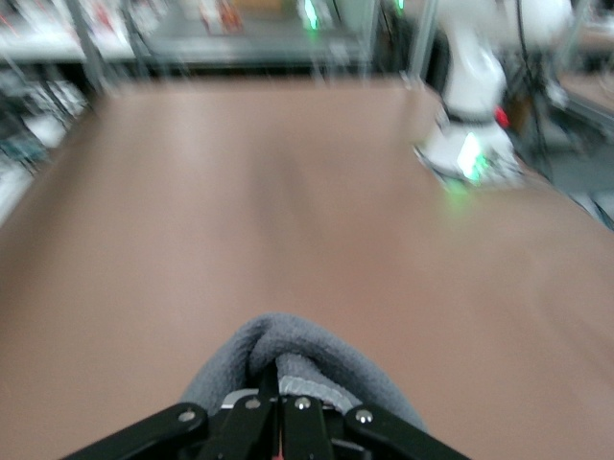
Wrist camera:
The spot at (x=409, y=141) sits 41.5 in from the camera.
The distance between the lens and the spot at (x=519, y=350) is 20.6 in.
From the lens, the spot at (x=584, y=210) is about 31.6 in away.
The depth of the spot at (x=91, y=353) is 19.7 in.
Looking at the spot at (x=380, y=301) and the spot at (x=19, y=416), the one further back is the spot at (x=380, y=301).
